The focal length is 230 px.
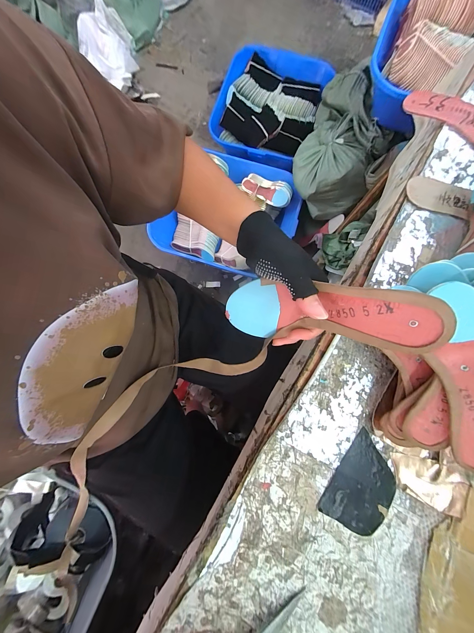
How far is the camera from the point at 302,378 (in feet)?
1.066

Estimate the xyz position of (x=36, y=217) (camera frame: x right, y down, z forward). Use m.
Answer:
(-0.153, -0.076, 0.174)

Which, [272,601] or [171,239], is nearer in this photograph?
[272,601]

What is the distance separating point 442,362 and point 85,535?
2.632ft

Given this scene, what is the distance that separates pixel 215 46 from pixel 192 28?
0.219 meters

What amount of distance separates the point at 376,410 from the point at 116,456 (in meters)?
0.438

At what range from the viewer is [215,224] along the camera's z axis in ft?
0.974

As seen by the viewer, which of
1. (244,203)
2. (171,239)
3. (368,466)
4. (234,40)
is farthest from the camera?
(234,40)

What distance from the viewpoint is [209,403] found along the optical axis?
936 millimetres

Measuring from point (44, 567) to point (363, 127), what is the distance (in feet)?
5.053

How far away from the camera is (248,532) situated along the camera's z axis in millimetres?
287

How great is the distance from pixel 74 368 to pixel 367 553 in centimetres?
41.3

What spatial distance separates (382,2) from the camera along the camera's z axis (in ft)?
4.608

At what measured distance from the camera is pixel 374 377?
0.326 meters

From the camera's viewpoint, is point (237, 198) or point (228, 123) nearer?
point (237, 198)

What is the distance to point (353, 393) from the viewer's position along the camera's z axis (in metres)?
0.321

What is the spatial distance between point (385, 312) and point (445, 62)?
92.6 centimetres

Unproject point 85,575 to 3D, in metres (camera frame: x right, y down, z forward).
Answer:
(-0.366, 0.625, 0.551)

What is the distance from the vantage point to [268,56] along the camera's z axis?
3.795ft

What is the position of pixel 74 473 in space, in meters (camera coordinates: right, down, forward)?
(-0.277, 0.266, 0.388)

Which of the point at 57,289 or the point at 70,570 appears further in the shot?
the point at 70,570

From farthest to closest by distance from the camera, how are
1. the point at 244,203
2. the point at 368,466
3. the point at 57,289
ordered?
1. the point at 368,466
2. the point at 244,203
3. the point at 57,289

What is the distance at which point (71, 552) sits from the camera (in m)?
0.519
